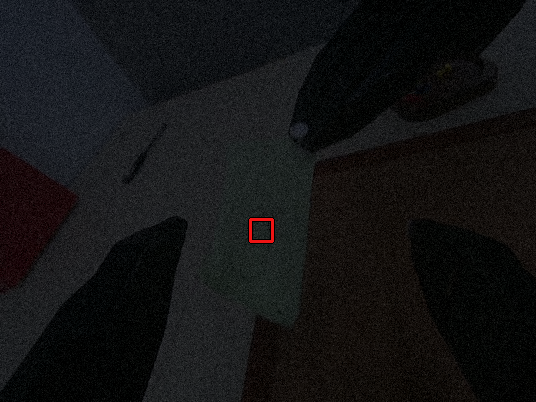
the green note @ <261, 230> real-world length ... 6.9 cm
